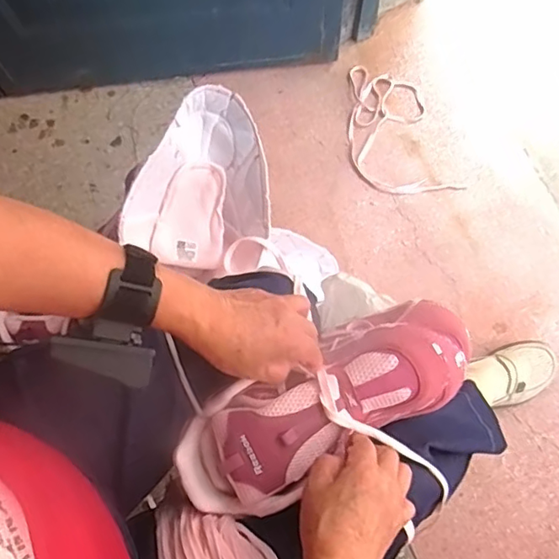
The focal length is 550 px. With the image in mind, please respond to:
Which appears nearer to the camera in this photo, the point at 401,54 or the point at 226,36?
the point at 226,36

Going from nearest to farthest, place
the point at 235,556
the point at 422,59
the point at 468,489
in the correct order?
1. the point at 235,556
2. the point at 468,489
3. the point at 422,59

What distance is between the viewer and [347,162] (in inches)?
40.56

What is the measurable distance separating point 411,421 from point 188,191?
0.356 metres

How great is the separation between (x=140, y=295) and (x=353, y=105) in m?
0.821

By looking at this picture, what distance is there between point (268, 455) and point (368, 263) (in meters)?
0.570

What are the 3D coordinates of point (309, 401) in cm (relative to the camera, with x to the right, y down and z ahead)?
(2.5, 10.2, 46.3)

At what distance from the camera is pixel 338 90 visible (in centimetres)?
107.2

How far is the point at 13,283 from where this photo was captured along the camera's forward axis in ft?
1.077

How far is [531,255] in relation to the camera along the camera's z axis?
3.238 ft

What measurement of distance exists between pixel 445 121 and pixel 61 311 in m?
0.913

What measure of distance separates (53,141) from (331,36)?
1.835 ft

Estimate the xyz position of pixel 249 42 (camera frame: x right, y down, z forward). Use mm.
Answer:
(-54, -431, 1003)

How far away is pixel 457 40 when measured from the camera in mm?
1150

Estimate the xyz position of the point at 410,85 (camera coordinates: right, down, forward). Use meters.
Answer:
(0.257, -0.382, 1.085)

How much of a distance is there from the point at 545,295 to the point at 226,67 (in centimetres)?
72.0

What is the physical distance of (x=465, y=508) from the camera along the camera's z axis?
2.847 ft

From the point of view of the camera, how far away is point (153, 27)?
931mm

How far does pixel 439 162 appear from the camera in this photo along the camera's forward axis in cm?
104.0

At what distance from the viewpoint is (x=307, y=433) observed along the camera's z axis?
460 millimetres

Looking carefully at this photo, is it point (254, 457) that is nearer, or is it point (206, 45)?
point (254, 457)

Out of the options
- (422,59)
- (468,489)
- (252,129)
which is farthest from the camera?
(422,59)

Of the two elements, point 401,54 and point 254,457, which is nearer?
point 254,457
